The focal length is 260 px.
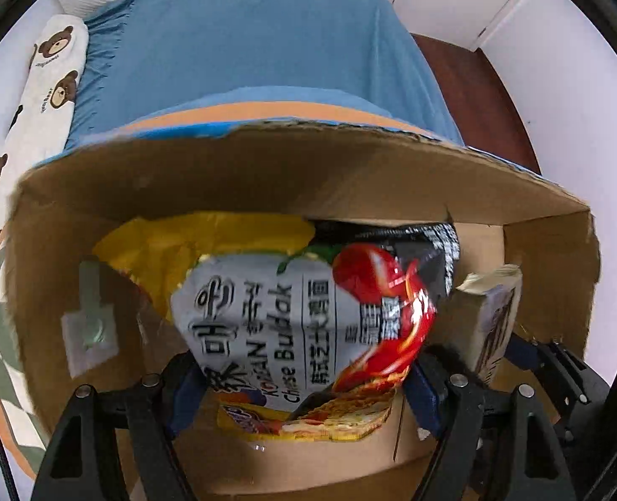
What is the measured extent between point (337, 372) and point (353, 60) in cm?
75.9

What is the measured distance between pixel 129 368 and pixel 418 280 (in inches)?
6.69

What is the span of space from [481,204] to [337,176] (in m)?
0.105

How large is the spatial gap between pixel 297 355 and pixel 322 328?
0.042 feet

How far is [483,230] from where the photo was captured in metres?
0.196

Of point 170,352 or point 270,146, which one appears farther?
point 170,352

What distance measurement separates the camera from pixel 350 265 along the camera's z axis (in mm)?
69

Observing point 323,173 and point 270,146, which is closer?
point 270,146

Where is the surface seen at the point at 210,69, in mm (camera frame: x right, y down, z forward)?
(-267, -499, 542)

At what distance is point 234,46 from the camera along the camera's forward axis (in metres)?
0.551

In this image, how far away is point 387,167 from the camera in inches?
3.58

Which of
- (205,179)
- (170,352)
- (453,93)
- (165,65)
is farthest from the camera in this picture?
(453,93)

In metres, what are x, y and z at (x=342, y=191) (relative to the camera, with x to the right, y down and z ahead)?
(0.016, -0.027, 0.117)

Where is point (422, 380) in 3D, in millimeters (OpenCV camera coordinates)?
(42, 47, 78)

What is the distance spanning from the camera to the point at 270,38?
1.841 ft

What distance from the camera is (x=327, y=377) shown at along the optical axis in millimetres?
72

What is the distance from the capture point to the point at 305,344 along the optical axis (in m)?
0.066

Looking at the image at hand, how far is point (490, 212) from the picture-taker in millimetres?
152

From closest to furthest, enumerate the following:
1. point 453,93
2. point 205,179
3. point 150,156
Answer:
point 150,156, point 205,179, point 453,93

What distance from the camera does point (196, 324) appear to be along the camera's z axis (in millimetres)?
67

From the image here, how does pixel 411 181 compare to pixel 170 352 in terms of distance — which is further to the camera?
pixel 170 352

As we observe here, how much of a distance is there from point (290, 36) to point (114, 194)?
77.6 centimetres

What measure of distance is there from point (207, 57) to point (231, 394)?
2.646 feet
